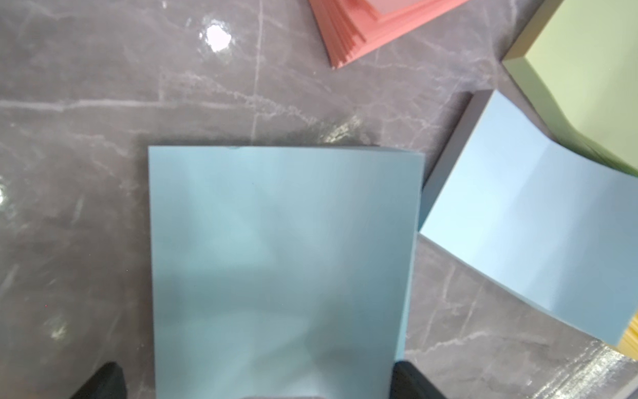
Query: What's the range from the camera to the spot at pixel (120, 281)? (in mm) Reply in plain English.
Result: From the viewpoint of this photo, the spot at pixel (120, 281) is 96mm away.
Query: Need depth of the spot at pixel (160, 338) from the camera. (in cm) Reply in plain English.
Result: The spot at pixel (160, 338) sits 9.9cm from the camera.
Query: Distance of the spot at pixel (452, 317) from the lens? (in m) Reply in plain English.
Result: The spot at pixel (452, 317) appears at a camera distance of 0.151m.
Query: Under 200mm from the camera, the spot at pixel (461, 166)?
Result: yep
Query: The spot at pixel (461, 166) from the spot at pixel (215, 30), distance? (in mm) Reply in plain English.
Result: The segment joining the spot at pixel (461, 166) and the spot at pixel (215, 30) has a length of 91mm.
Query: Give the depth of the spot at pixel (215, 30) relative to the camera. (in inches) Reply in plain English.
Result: The camera is separated from the spot at pixel (215, 30) by 3.7in.
